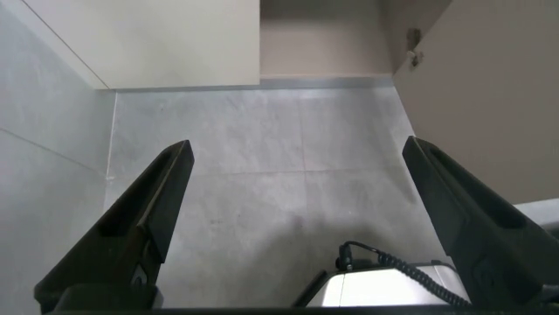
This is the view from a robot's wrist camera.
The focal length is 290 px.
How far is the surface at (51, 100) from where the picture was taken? Looks like 576 mm.
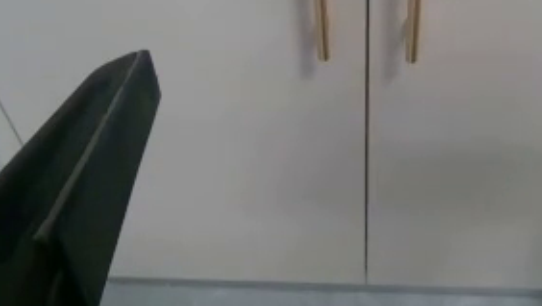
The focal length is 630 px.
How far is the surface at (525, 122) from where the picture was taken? Looks like 605 mm.
